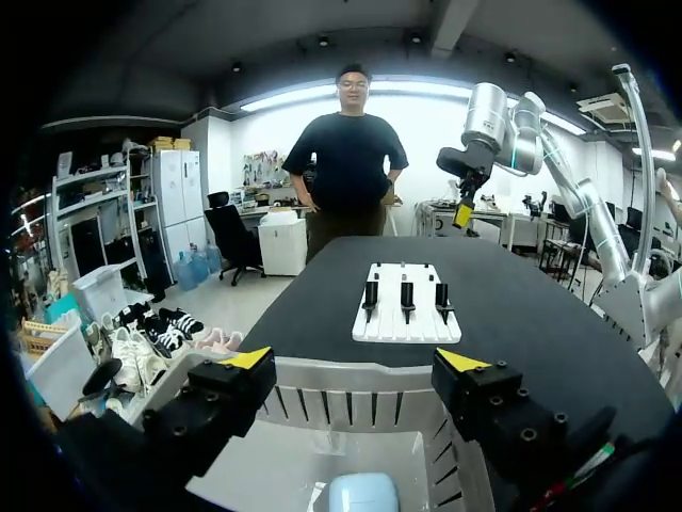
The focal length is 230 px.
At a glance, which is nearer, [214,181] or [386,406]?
[386,406]

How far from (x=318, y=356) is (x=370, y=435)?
0.133m

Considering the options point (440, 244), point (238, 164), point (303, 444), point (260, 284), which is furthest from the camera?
point (238, 164)

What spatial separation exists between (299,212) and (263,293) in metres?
1.307

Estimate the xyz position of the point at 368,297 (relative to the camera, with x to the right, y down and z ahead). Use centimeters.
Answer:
(2.0, 4.8, 37.7)

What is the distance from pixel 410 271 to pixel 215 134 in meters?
4.015

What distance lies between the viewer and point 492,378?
64mm

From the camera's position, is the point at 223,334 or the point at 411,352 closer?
the point at 411,352

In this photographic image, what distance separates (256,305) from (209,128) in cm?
303.5

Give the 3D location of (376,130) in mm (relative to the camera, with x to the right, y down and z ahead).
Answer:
(95, -650, 918)

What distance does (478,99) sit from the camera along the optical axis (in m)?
0.338

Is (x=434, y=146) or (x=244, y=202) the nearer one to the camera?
(x=434, y=146)

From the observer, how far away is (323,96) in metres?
2.762

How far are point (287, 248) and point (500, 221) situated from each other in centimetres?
255.4

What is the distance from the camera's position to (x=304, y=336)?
1.056ft

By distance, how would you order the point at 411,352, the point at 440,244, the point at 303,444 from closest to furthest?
the point at 303,444, the point at 411,352, the point at 440,244

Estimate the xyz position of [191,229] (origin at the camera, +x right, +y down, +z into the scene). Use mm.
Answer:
(-2452, -574, 2651)

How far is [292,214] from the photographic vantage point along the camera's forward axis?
7.784 ft

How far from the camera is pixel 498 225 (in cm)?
237.5

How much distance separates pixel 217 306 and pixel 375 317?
2134mm

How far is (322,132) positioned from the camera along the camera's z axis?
92.3 centimetres

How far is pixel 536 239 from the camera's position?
9.564 ft

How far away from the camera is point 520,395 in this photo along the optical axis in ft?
0.179
